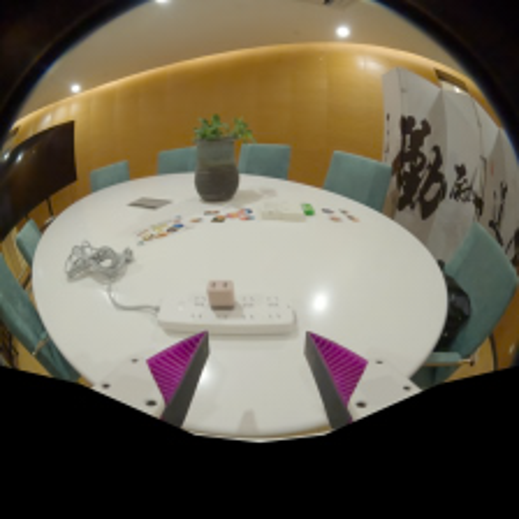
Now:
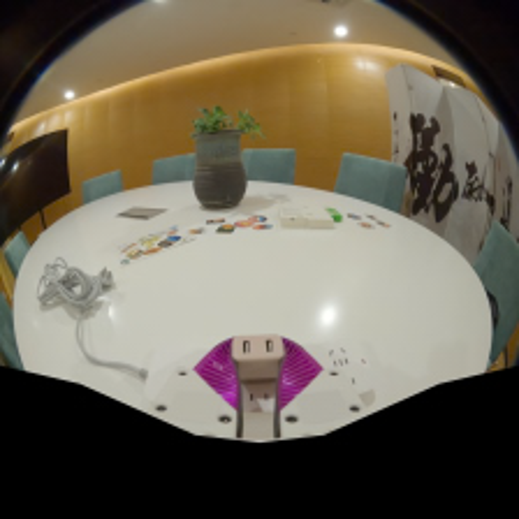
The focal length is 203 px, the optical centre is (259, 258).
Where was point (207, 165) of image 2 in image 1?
[206, 167]
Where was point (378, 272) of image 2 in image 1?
[329, 256]
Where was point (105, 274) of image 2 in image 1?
[127, 252]
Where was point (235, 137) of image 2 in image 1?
[229, 143]
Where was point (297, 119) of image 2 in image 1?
[297, 114]
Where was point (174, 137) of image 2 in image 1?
[179, 128]
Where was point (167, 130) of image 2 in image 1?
[172, 122]
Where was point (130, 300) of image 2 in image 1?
[147, 269]
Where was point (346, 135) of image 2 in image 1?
[343, 131]
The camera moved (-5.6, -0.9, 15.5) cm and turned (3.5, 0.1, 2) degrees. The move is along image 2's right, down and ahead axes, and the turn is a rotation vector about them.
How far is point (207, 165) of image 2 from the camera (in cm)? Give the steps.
Same point in image 1: (206, 167)
Lens distortion: too large to triangulate
Estimated depth ≈ 61.0 cm
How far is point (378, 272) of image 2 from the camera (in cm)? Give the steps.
Same point in image 1: (329, 256)
Lens distortion: too large to triangulate
Estimated depth ≈ 35.7 cm
